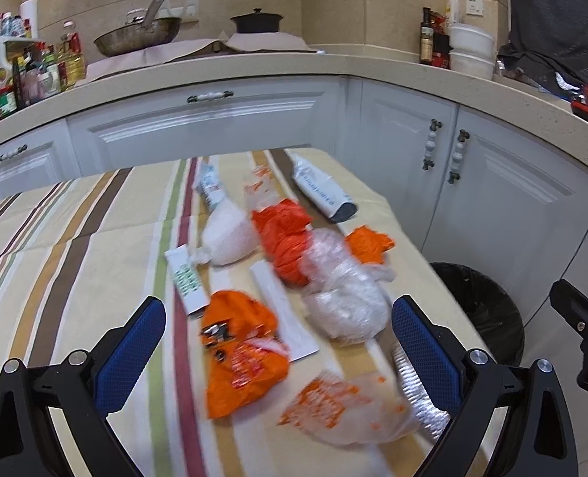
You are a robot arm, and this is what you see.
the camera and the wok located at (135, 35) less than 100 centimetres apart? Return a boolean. True
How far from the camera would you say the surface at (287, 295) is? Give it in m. About 0.215 metres
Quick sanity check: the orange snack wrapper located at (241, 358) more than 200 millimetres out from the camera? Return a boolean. False
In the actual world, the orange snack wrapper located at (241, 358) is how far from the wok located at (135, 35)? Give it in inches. About 34.4 inches
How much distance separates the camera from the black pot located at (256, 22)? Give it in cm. About 71.5 centimetres
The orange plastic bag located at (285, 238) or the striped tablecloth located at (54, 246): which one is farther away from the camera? The striped tablecloth
